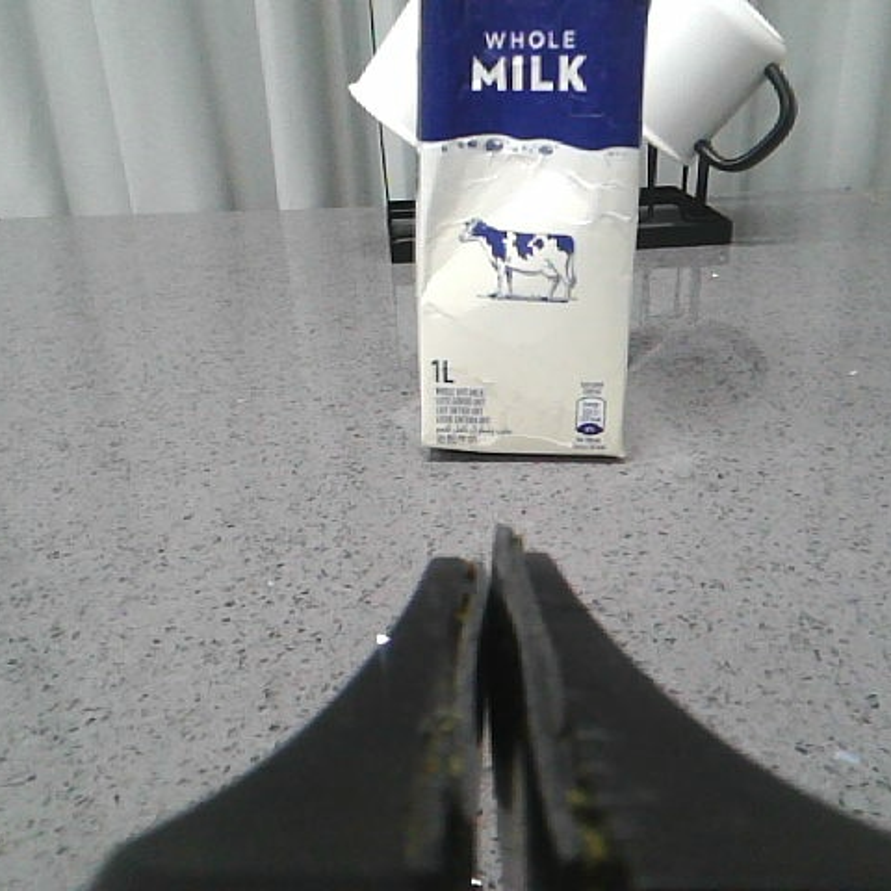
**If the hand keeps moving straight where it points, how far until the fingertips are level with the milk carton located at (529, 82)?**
About 200 millimetres.

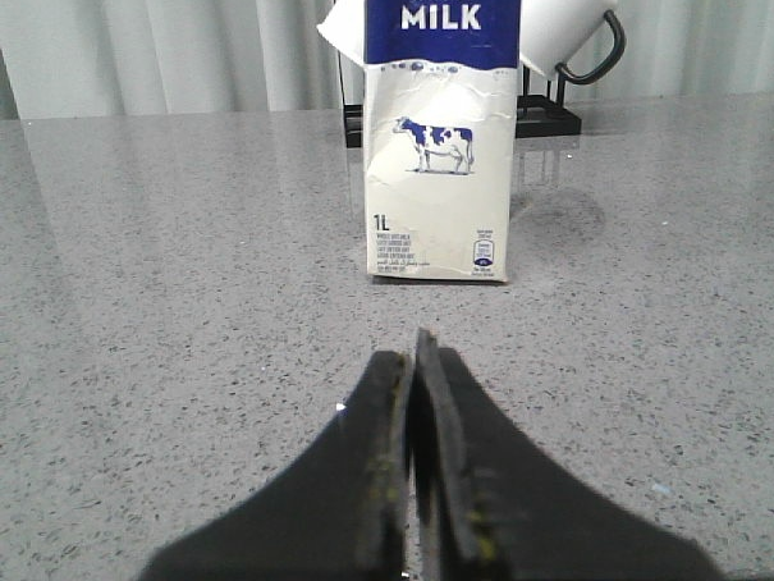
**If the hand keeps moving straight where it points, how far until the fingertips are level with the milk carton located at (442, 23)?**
About 200 millimetres.

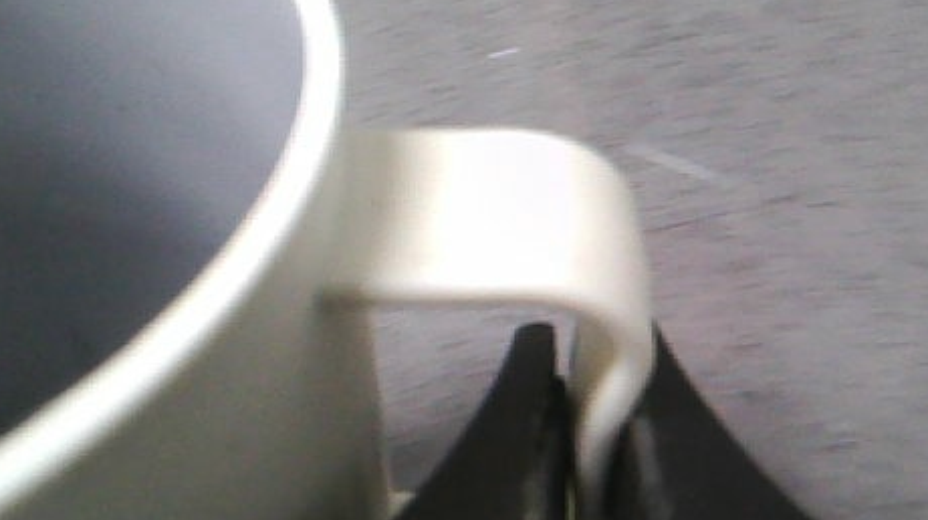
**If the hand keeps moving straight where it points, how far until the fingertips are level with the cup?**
About 15 millimetres.

